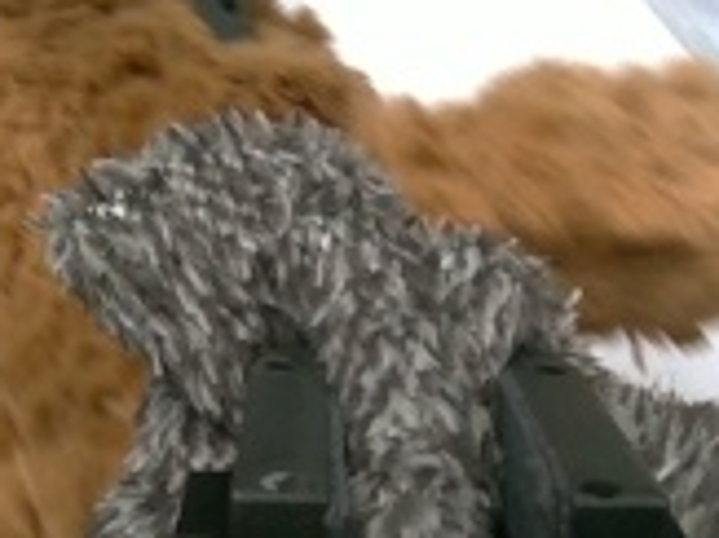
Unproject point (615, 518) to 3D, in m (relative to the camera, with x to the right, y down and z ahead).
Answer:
(0.019, 0.019, 0.071)

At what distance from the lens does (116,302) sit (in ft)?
0.379

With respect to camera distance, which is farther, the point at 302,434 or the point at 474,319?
the point at 474,319

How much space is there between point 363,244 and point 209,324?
0.020m

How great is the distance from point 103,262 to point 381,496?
0.052m

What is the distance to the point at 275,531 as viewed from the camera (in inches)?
2.82

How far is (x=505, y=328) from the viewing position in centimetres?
10.4

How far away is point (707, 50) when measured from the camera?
342mm

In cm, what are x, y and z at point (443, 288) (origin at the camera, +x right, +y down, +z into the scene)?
(0.9, 0.2, 10.8)

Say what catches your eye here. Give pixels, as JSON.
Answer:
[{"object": "bear", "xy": [619, 196]}]

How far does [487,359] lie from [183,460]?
33mm

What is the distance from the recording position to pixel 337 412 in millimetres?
90

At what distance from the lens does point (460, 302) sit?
0.105 metres

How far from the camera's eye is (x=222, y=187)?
0.412 feet

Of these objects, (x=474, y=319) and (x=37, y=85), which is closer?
(x=474, y=319)

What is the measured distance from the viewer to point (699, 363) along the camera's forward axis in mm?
262

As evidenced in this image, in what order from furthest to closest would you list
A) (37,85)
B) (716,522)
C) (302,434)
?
1. (37,85)
2. (716,522)
3. (302,434)

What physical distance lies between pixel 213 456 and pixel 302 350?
14mm
